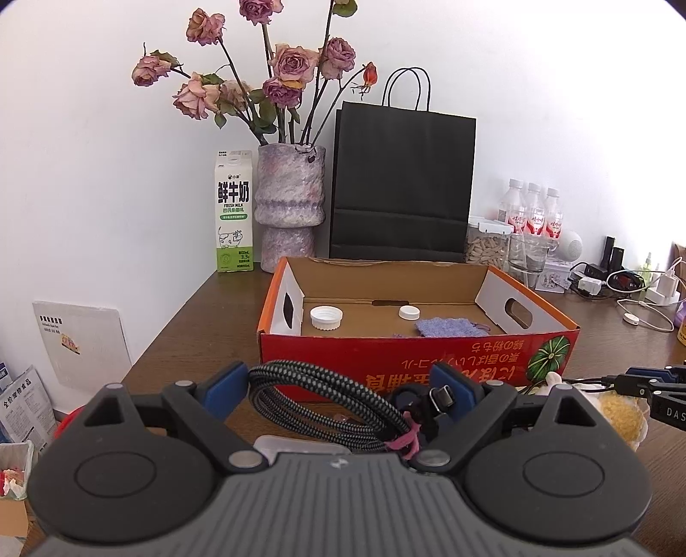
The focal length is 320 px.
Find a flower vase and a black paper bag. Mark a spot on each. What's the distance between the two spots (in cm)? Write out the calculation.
Flower vase: pixel (289, 196), depth ~ 51.2 cm
Black paper bag: pixel (403, 167), depth ~ 52.4 cm
Difference across the image ~ 20.3 cm
Depth difference = 52.4 - 51.2 = 1.2 cm
Total distance = sqrt(difference across the image**2 + depth difference**2) = sqrt(20.3**2 + 1.2**2) = 20.3 cm
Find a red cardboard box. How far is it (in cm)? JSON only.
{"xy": [532, 339], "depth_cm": 25.8}
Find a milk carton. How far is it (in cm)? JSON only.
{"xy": [232, 169], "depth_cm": 52.0}
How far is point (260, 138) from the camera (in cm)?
49.3
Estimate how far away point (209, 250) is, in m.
0.67
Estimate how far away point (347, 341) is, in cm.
24.0
